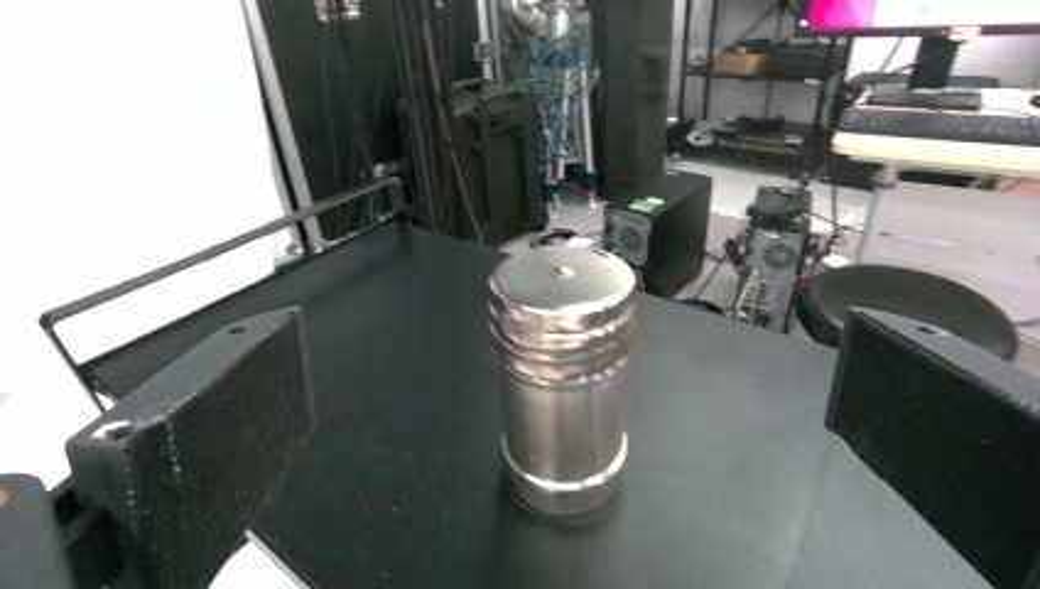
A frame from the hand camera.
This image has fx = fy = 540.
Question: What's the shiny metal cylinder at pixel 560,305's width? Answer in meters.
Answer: around 0.033 meters

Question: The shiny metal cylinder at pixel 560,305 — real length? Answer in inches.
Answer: around 3.4 inches

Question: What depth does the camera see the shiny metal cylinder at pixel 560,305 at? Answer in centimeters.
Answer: around 13.8 centimeters

